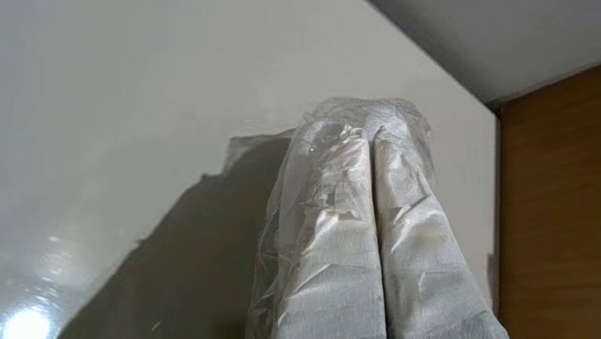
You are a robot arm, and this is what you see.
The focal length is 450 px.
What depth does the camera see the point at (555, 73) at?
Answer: 342 mm.
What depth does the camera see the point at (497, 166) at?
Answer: 349 mm.
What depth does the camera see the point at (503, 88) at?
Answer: 370 mm.
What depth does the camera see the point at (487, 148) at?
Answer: 348 mm.
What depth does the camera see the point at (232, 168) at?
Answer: 185 mm.
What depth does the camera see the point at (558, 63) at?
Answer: 332 mm.
